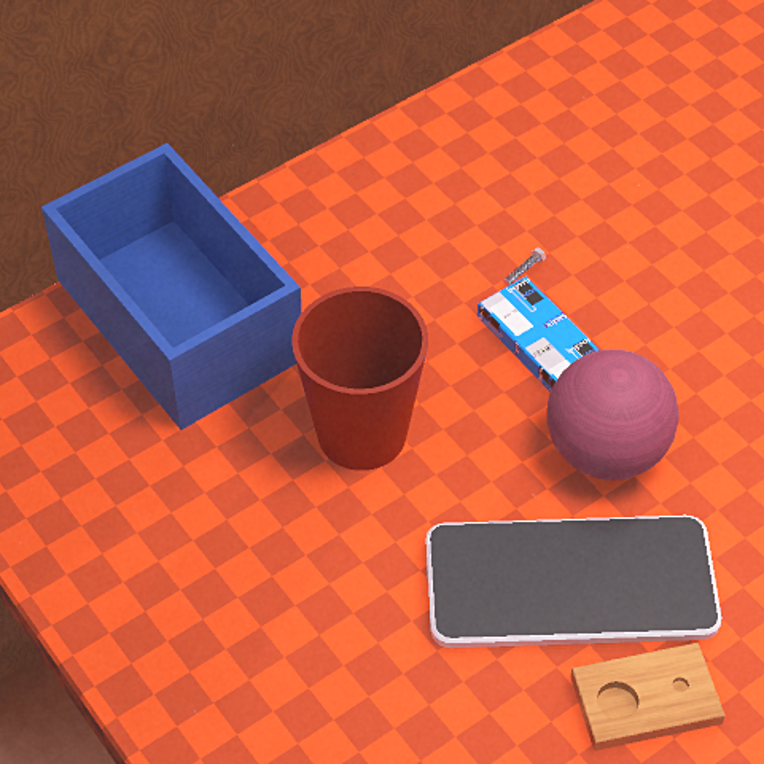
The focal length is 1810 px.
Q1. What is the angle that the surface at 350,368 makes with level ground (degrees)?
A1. 83

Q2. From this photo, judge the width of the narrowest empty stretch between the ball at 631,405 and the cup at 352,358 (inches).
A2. 2.6

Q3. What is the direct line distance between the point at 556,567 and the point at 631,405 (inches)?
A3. 3.5

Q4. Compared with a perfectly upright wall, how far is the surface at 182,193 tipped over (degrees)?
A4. 0

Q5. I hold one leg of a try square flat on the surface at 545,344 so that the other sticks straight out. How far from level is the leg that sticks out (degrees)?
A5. 90

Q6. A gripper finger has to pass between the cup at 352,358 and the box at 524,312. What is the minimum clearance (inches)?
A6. 2.8

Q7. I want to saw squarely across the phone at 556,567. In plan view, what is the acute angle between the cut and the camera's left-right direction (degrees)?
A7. 88

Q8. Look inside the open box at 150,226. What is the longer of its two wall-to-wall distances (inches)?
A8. 4.6

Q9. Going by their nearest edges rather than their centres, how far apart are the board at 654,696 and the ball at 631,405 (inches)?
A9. 3.6

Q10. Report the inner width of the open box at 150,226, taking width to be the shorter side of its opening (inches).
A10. 2.7

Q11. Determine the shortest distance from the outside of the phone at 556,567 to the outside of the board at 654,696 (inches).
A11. 0.2

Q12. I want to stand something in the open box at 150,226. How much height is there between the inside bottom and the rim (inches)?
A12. 2.2

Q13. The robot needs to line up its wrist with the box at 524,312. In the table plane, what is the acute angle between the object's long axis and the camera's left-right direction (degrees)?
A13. 54

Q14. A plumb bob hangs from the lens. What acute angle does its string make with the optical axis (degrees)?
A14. 37

